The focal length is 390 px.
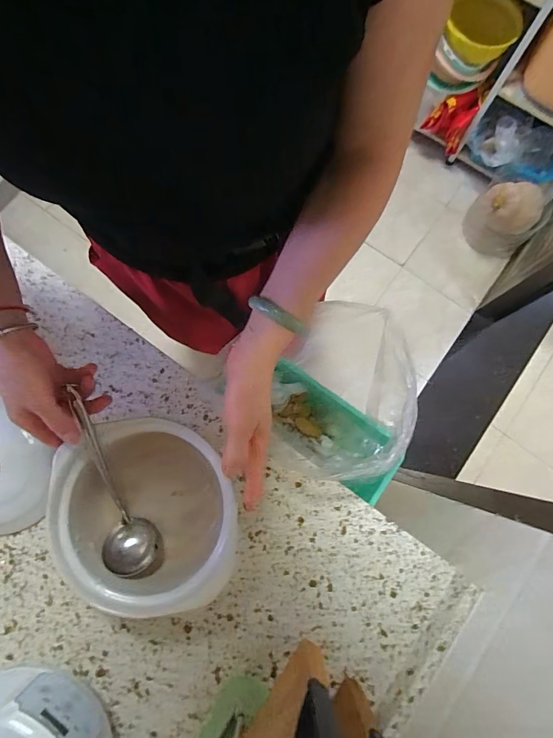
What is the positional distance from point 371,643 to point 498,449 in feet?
3.27

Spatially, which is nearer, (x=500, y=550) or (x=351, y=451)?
(x=500, y=550)

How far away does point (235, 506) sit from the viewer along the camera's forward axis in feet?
1.46

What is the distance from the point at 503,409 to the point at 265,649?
114.9cm

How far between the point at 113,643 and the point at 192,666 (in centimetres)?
10.5

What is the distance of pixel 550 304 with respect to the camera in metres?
1.39

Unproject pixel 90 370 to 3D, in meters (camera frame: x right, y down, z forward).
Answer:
(-0.206, 0.002, 0.438)

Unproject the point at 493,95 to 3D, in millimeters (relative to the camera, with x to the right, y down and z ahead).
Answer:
(657, -830, 1197)

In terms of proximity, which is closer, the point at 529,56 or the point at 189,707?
the point at 189,707

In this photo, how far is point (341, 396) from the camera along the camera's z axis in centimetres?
61.0

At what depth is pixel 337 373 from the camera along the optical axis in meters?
0.61

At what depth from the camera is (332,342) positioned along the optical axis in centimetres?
60.5

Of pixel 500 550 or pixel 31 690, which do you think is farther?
pixel 500 550

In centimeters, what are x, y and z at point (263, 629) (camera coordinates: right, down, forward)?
(-1.6, 33.2, 50.3)

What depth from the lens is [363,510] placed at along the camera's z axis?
0.53 meters

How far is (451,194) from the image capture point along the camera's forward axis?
1511mm

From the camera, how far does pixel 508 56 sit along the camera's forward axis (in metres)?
1.12

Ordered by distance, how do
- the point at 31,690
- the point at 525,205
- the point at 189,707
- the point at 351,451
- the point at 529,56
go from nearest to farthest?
1. the point at 31,690
2. the point at 189,707
3. the point at 351,451
4. the point at 529,56
5. the point at 525,205

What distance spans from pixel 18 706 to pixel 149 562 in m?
0.17

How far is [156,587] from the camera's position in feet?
1.58

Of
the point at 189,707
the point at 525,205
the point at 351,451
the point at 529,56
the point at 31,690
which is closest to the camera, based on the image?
the point at 31,690

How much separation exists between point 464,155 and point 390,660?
158.2 cm

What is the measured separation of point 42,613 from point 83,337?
367 mm
